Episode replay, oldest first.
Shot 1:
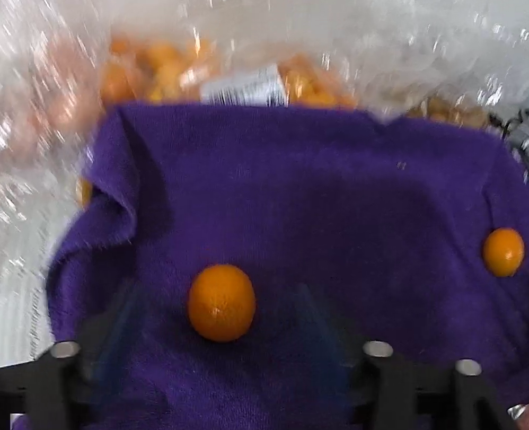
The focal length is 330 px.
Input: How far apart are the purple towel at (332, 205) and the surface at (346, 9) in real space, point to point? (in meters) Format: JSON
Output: {"result_m": 0.157}
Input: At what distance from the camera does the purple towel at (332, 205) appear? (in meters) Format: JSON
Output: {"result_m": 0.207}
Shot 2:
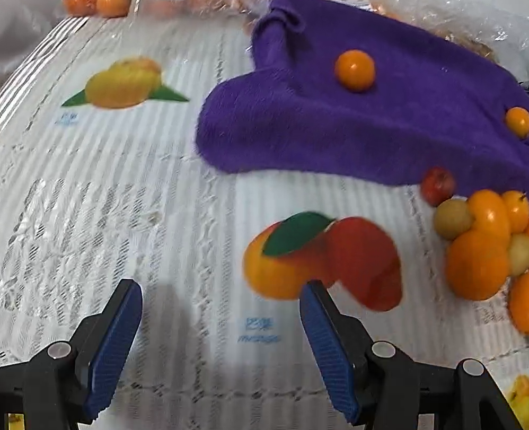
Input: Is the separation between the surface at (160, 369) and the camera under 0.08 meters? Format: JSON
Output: {"result": false}
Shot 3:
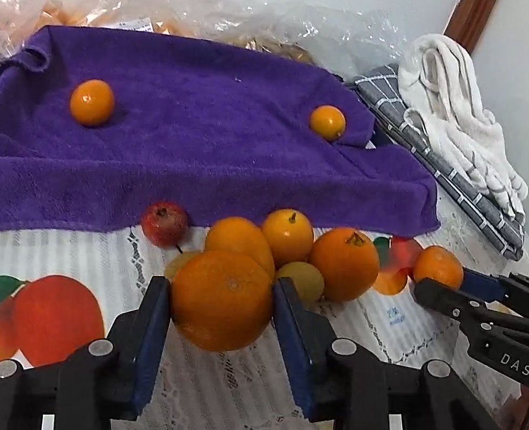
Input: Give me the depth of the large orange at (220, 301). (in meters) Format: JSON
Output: {"result_m": 0.104}
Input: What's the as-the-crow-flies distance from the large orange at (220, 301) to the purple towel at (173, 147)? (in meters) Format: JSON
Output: {"result_m": 0.141}
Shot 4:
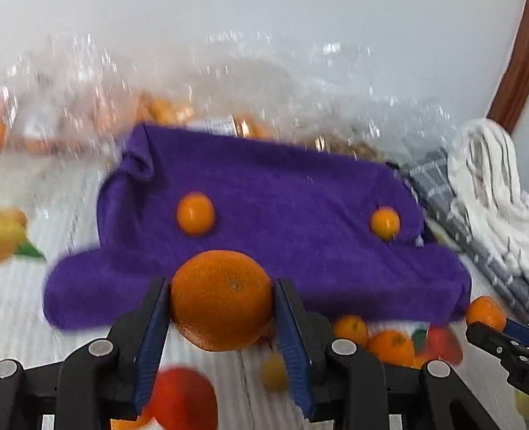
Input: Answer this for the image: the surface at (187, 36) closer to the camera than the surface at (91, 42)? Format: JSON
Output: {"result": false}
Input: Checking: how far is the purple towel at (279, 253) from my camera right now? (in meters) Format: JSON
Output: {"result_m": 0.287}
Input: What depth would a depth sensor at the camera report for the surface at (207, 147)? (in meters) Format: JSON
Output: {"result_m": 0.348}
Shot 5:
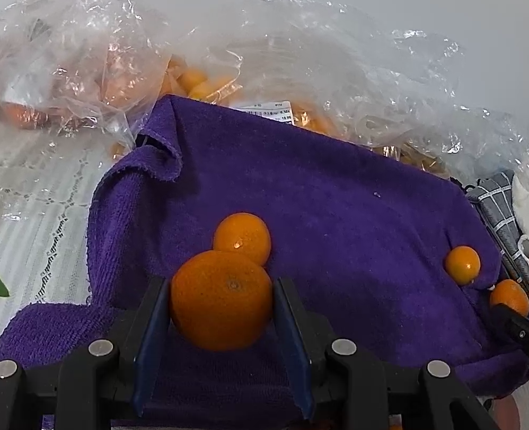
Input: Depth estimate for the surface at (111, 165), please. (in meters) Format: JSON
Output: {"result_m": 0.207}
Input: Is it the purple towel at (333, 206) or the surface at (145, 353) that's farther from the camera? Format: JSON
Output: {"result": "purple towel at (333, 206)"}
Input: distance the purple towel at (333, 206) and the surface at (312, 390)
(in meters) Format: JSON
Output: {"result_m": 0.203}
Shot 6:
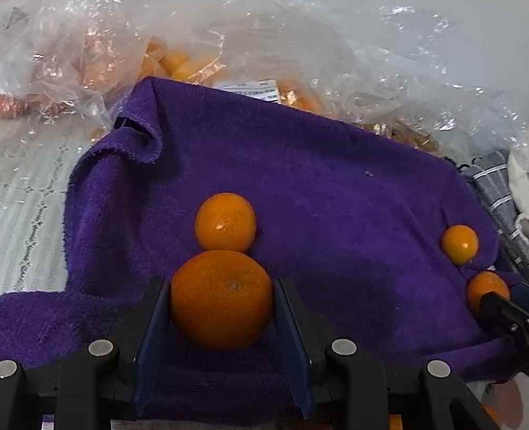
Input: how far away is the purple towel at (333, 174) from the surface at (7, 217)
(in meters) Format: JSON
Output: {"result_m": 0.242}
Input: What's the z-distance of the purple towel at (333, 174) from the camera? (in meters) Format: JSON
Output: {"result_m": 0.272}
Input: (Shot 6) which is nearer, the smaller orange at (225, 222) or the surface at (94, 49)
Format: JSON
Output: {"result": "smaller orange at (225, 222)"}
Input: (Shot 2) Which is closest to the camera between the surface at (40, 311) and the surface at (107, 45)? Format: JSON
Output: {"result": "surface at (40, 311)"}
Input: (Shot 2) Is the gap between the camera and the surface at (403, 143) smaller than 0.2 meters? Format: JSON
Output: {"result": true}
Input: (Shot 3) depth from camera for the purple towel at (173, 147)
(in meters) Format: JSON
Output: {"result_m": 0.214}
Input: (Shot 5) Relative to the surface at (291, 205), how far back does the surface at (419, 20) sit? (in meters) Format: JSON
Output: {"result_m": 0.079}
